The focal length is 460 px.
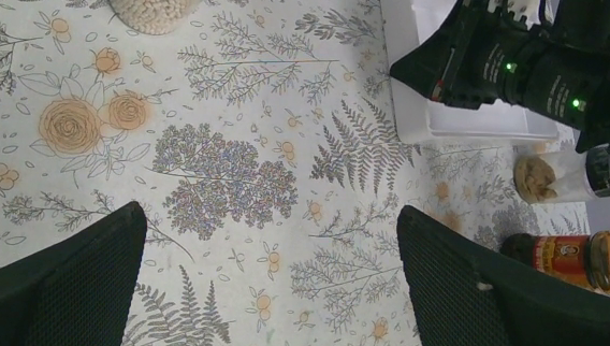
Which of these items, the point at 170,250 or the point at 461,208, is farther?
the point at 461,208

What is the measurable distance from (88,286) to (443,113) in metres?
0.492

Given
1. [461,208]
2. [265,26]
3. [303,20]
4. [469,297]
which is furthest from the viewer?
[461,208]

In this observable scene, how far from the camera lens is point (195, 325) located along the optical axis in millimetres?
340

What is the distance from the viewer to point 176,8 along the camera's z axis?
1.020 ft

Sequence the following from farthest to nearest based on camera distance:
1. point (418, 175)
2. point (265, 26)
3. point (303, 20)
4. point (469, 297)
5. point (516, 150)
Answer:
point (516, 150), point (418, 175), point (303, 20), point (265, 26), point (469, 297)

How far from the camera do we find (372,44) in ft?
1.616

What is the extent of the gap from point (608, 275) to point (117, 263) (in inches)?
20.31

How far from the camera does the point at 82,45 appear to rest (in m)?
0.314

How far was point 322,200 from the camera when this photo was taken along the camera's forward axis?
0.425m

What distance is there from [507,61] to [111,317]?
1.166 feet

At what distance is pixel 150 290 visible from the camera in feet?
1.059

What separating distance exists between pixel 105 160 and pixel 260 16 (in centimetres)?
19.1

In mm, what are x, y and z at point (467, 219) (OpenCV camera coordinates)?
(188, 54, 548)

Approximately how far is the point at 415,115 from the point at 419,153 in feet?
0.169

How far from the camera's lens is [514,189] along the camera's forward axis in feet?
2.023

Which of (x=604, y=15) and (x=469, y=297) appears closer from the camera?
(x=469, y=297)

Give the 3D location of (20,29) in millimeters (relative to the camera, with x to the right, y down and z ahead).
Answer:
(-189, -95, 291)

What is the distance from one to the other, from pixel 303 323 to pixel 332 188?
0.400 ft

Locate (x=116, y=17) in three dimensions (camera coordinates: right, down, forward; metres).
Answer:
(-0.140, -0.116, 0.331)

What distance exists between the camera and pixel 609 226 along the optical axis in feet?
2.530

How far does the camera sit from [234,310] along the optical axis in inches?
14.15

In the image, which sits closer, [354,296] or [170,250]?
[170,250]
